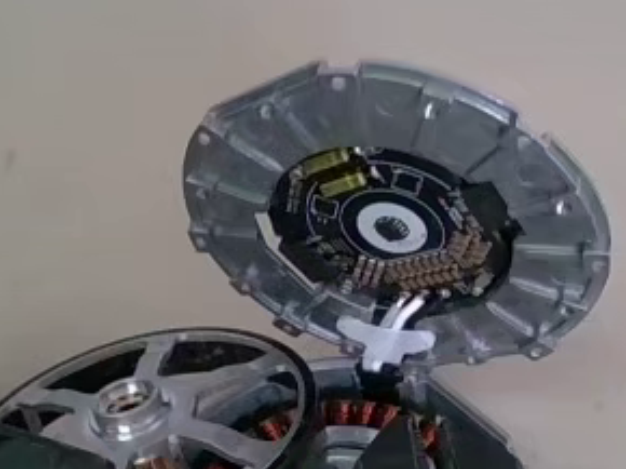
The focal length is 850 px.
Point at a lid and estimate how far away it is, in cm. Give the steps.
Pixel: (380, 202)
Opposite edges: (195, 135), (597, 298)
Size in the image = √((597 - 195)² + (298 - 135)²) = 434 px
Actual size ≈ 8.4 cm
Distance = focal length × actual size / size in the image = 850 × 8.4 / 434 = 16.5 cm
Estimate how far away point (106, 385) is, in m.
0.183
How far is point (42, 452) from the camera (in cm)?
11.6
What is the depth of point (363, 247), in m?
0.174
